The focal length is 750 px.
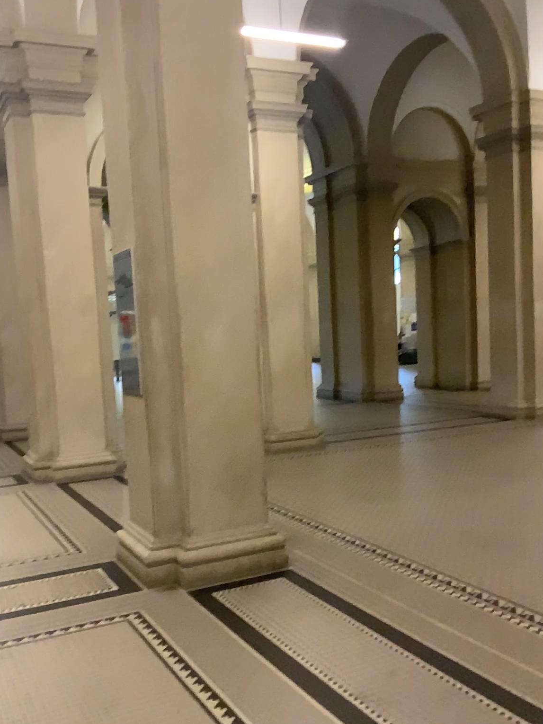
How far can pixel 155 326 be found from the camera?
466 cm

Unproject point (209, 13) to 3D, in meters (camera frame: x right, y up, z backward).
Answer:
(-0.37, 2.08, -4.57)

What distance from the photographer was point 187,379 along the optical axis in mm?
4648

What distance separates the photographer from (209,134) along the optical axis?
4.59m

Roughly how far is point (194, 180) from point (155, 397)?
1347 mm

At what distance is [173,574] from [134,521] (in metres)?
0.51

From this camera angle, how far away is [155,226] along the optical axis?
14.9ft

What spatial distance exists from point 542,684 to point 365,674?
2.37ft

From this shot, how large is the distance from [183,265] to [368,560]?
7.04 ft

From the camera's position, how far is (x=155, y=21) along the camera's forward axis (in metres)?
4.44

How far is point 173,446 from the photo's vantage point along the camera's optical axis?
4710mm

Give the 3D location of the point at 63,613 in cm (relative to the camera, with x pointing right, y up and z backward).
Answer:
(-113, -137, -405)

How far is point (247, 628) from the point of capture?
3778 millimetres

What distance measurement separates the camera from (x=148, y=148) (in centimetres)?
450

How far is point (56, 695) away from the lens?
314 cm

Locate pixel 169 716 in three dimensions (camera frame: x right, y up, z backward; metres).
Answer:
(-0.40, -1.40, -2.93)

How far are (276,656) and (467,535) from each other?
197 centimetres
